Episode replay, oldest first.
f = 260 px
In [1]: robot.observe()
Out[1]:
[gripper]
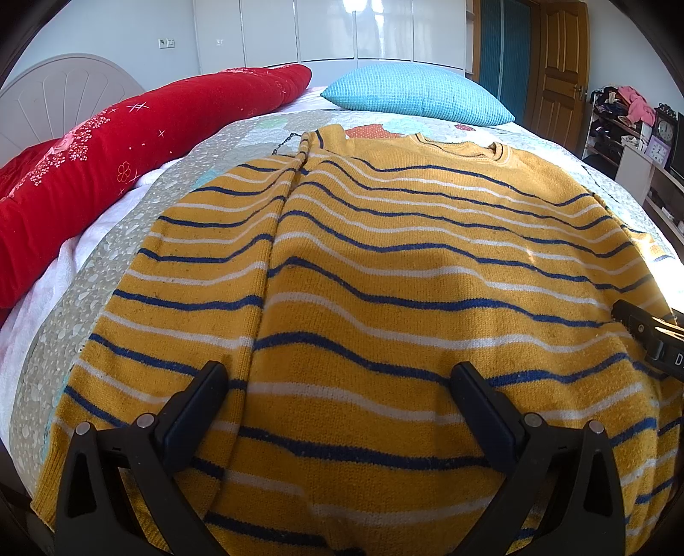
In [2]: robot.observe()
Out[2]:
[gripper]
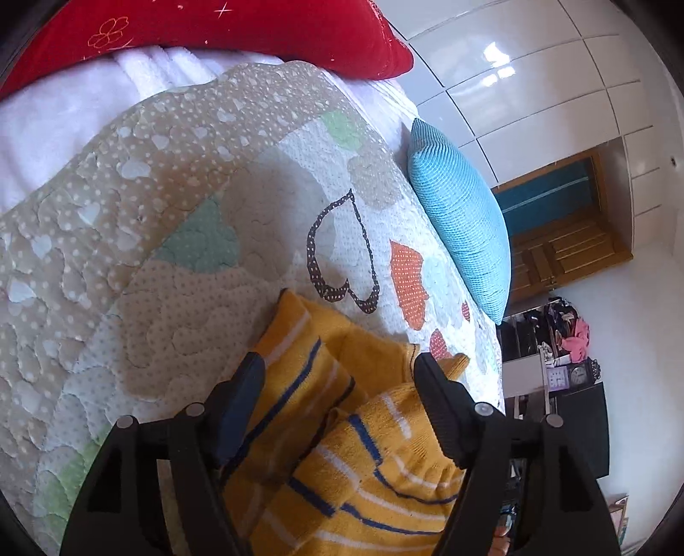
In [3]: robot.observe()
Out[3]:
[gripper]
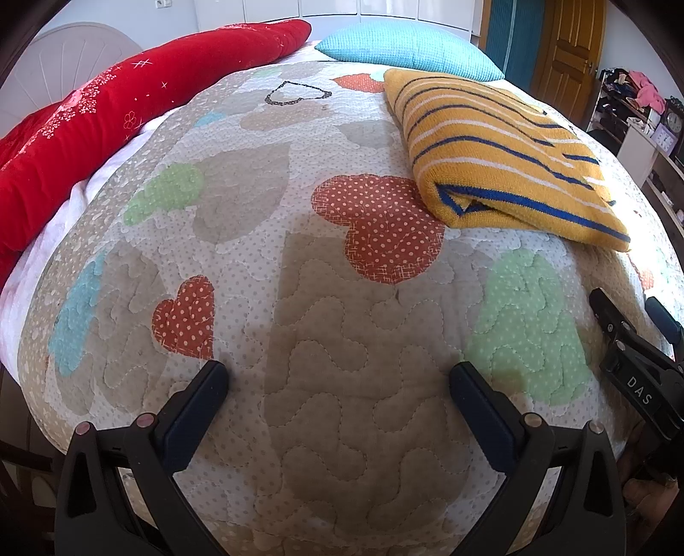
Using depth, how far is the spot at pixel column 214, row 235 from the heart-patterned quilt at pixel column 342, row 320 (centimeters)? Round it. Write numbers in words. Ten centimetres
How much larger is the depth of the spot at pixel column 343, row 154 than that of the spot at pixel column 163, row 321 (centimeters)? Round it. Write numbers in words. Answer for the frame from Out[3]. Nine centimetres
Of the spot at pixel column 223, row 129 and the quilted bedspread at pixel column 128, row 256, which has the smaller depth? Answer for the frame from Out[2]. The quilted bedspread at pixel column 128, row 256
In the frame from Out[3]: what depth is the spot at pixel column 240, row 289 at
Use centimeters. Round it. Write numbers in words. Thirteen centimetres
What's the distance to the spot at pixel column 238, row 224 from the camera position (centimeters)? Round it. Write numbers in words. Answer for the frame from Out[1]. Nineteen centimetres
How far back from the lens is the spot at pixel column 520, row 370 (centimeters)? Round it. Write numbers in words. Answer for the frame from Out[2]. One hundred forty-nine centimetres
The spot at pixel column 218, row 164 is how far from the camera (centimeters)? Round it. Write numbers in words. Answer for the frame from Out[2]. Sixteen centimetres
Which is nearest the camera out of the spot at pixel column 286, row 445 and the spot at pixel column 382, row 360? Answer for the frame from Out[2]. The spot at pixel column 286, row 445
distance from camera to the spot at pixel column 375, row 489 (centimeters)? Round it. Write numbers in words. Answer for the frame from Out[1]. Seven centimetres
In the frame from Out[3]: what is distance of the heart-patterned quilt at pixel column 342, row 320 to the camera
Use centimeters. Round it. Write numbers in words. Twelve centimetres
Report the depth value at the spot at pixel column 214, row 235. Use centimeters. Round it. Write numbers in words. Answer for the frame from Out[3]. Fifteen centimetres
